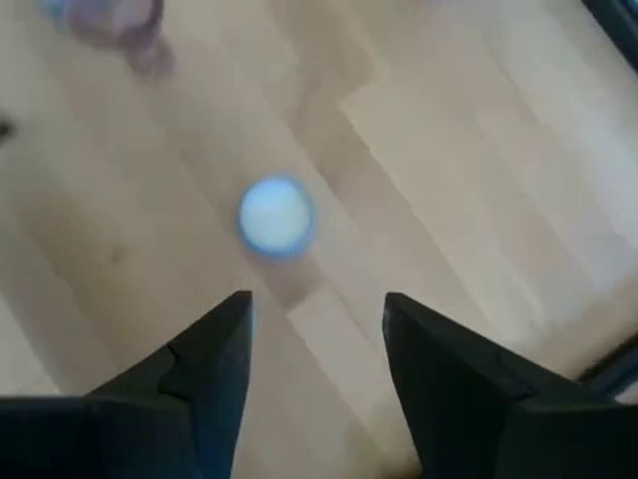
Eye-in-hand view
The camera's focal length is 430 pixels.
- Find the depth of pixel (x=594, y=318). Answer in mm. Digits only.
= 396
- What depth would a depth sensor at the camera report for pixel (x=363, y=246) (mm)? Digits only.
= 377
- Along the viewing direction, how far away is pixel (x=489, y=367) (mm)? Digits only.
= 70
